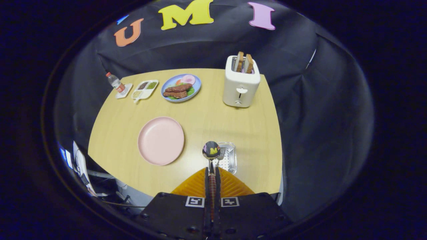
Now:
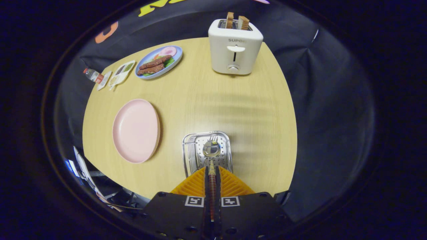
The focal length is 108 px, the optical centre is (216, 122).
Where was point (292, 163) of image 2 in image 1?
[278, 171]
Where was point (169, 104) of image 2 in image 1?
[190, 125]
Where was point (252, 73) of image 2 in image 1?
[251, 106]
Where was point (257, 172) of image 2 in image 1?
[251, 176]
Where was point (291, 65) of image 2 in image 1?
[286, 93]
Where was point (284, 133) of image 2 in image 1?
[271, 149]
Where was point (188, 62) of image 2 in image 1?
[205, 92]
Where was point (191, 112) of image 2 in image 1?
[207, 132]
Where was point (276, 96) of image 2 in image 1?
[267, 123]
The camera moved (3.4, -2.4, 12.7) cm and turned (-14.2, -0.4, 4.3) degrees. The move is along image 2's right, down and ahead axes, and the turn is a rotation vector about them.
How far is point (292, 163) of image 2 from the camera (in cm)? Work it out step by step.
Same point in image 1: (278, 171)
Lens distortion: too large to triangulate
Depth by eye ≈ 23.2 cm
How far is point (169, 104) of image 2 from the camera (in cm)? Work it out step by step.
Same point in image 1: (190, 125)
Lens distortion: too large to triangulate
Depth by eye ≈ 28.4 cm
